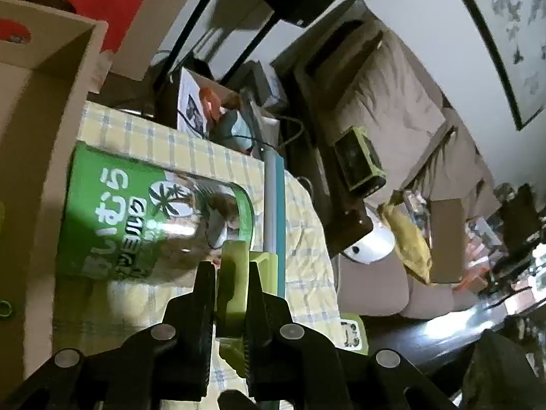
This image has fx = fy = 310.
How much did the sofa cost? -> I can't tell what the sofa cost just from looking at it.
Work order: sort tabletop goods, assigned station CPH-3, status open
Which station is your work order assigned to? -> Station CPH-3.
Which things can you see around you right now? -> I can see a green can, cardboard boxes, a checked tablecloth, a brown sofa with cushions, a yellow bag and a framed picture.
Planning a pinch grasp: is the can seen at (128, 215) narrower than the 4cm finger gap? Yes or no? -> no
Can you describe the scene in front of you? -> My black gripper is holding a yellow-green object above a table covered with a checked cloth, where a green can with Japanese writing lies on its side next to a cardboard box. Beyond the table is a room with a brown sofa, more boxes with assorted items, and a framed picture on the wall.
